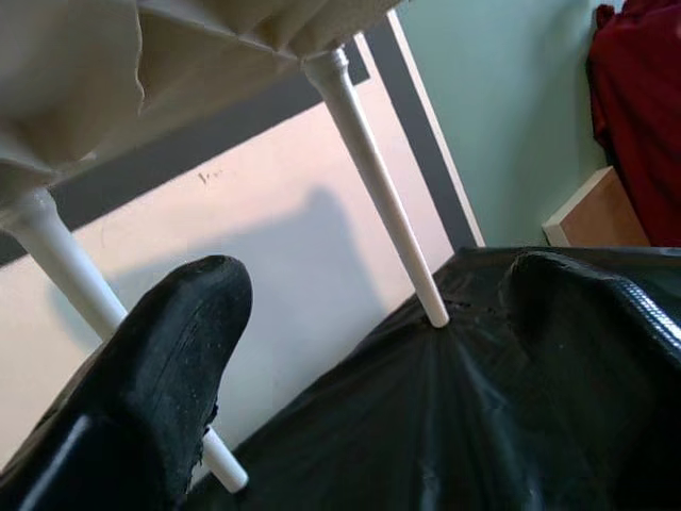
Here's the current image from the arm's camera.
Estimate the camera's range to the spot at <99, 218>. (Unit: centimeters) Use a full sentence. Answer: Seen from the camera, the spot at <99, 218> lies at a depth of 43 cm.
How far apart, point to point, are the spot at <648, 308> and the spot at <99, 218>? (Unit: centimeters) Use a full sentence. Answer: The actual distance between the spot at <648, 308> and the spot at <99, 218> is close to 47 cm.
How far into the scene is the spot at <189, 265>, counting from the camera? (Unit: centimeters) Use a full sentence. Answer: The spot at <189, 265> is at a depth of 8 cm.
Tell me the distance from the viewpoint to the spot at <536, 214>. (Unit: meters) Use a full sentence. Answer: The range from the camera to the spot at <536, 214> is 0.98 m.
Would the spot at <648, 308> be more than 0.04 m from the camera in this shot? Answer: Yes
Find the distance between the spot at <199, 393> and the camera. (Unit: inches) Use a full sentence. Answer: The spot at <199, 393> has a depth from the camera of 3 in.
